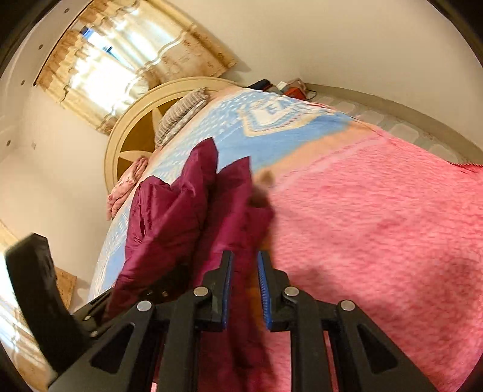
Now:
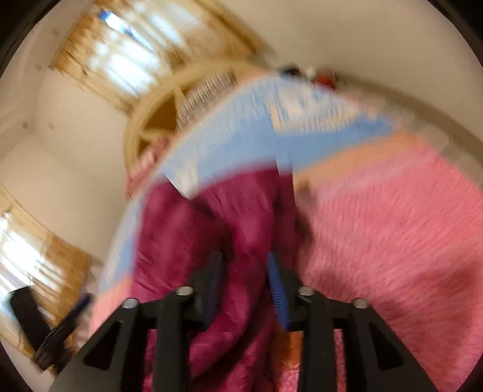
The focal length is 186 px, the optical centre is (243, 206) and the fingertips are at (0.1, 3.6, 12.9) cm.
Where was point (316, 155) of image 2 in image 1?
[282, 149]
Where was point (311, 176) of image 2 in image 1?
[272, 169]
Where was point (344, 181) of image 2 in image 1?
[304, 168]
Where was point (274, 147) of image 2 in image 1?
[245, 150]
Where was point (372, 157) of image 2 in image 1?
[331, 143]
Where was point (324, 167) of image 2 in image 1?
[286, 159]
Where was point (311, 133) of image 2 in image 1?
[278, 133]
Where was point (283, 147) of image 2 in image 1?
[252, 149]
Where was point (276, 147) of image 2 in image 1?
[246, 150]
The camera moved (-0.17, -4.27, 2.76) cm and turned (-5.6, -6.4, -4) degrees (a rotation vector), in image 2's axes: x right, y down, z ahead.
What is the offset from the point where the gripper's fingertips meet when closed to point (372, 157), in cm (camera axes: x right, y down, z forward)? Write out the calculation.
Same point in image 1: (331, 143)
Lens distortion: noticeable, but triangulation still works here
Corrected for the turn = (331, 143) rotated by (5.6, 6.4, 4) degrees = (368, 125)
Disparity in y = 125 - 157 = -32 px
Pixels from centre = 125 - 206 = -81 px
Depth = (focal length * move down - pixels from centre * move ahead) / disparity = (186 * (-4.27) - (-81) * 2.76) / (-32) = (-794.22 - (-223.56)) / (-32) = -570.66 / (-32) = 17.8 cm
Right of the camera ≈ 15.6 cm
Down from the camera ≈ -5.9 cm
From the fingertips = (right, down, depth) - fingertips = (15.6, -5.9, 17.8) - (0.1, 3.6, 12.9) = (15.5, -9.5, 4.9) cm
If I closed now, would that point be between the fingertips? no
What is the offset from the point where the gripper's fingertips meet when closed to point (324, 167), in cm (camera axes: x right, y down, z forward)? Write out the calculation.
Same point in image 1: (286, 159)
Lens distortion: small
Corrected for the turn = (286, 159) rotated by (5.6, 6.4, 4) degrees = (314, 141)
Disparity in y = 141 - 167 = -26 px
Pixels from centre = 141 - 206 = -65 px
Depth = (focal length * move down - pixels from centre * move ahead) / disparity = (186 * (-4.27) - (-65) * 2.76) / (-26) = (-794.22 - (-179.4)) / (-26) = -614.82 / (-26) = 23.6 cm
Right of the camera ≈ 11.4 cm
Down from the camera ≈ -5.5 cm
From the fingertips = (right, down, depth) - fingertips = (11.4, -5.5, 23.6) - (0.1, 3.6, 12.9) = (11.3, -9.1, 10.7) cm
If I closed now, would that point be between the fingertips? no
